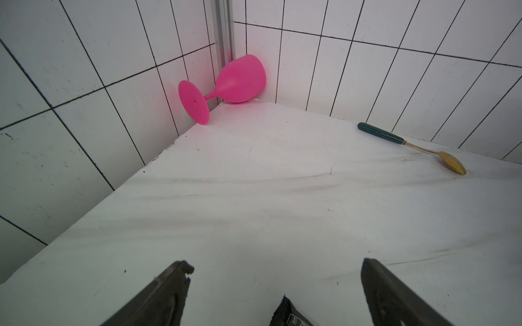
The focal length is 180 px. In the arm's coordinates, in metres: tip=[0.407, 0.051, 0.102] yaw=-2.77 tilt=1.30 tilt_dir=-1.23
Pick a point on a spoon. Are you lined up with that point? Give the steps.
Spoon: pixel (410, 146)
Where the gripper would land if lowered vertically: (258, 311)
Offset right in the image ≈ 0.297 m
Offset up in the image ≈ 0.255 m
Image right, in the arm's axes = (cos(yaw), sin(yaw)) = (cos(-2.77), sin(-2.77)) = (-0.932, -0.363)
Image up, in the arm's axes = (-sin(yaw), cos(yaw)) = (0.363, -0.932)
Move = offset right * image right + offset up * image up = 0.297 * (-0.932, -0.363) + 0.255 * (0.363, -0.932) = (-0.184, -0.345) m
Target = tip + move = (0.407, 0.051) + (-0.184, -0.345) = (0.223, -0.294) m
Length of the move = sqrt((-0.184)^2 + (-0.345)^2) = 0.391 m
Lined up (within 0.02 m)? 0.391 >= 0.02, so no
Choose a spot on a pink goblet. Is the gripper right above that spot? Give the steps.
Pink goblet: pixel (226, 84)
Where the gripper would land if lowered vertically: (258, 311)
Offset right in the image ≈ -0.078 m
Offset up in the image ≈ 0.347 m
Image right, in the arm's axes = (cos(yaw), sin(yaw)) = (cos(-2.77), sin(-2.77)) = (-0.932, -0.363)
Image up, in the arm's axes = (-sin(yaw), cos(yaw)) = (0.363, -0.932)
Move = offset right * image right + offset up * image up = -0.078 * (-0.932, -0.363) + 0.347 * (0.363, -0.932) = (0.199, -0.295) m
Target = tip + move = (0.407, 0.051) + (0.199, -0.295) = (0.606, -0.244) m
Length of the move = sqrt(0.199^2 + (-0.295)^2) = 0.356 m
Lined up (within 0.02 m)? 0.356 >= 0.02, so no
